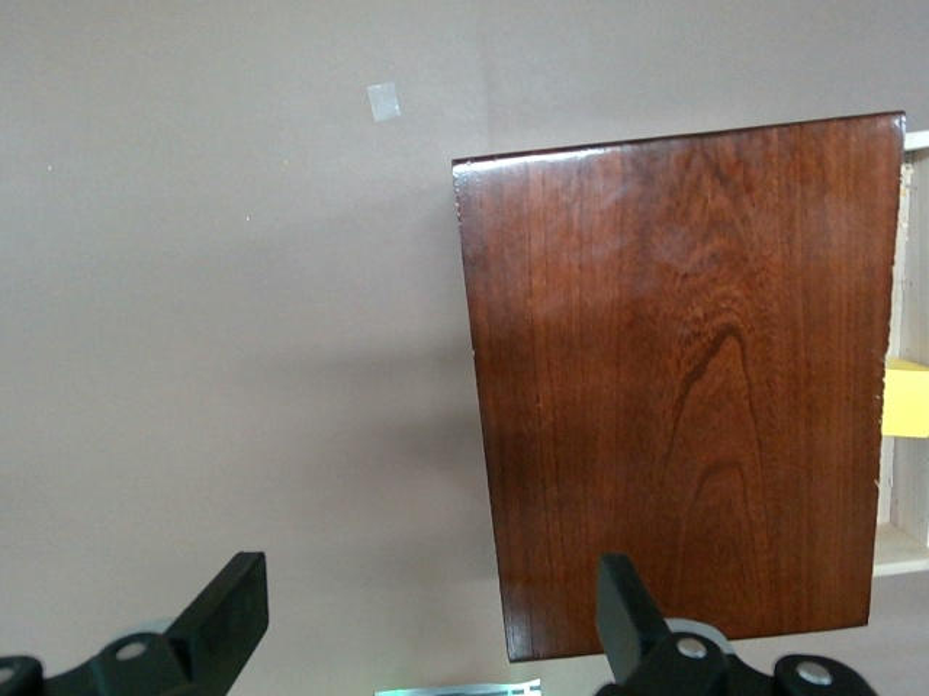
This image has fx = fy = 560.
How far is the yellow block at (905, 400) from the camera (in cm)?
40.1
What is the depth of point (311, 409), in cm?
57.0
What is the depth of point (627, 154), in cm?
31.5
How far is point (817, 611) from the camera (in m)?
0.390
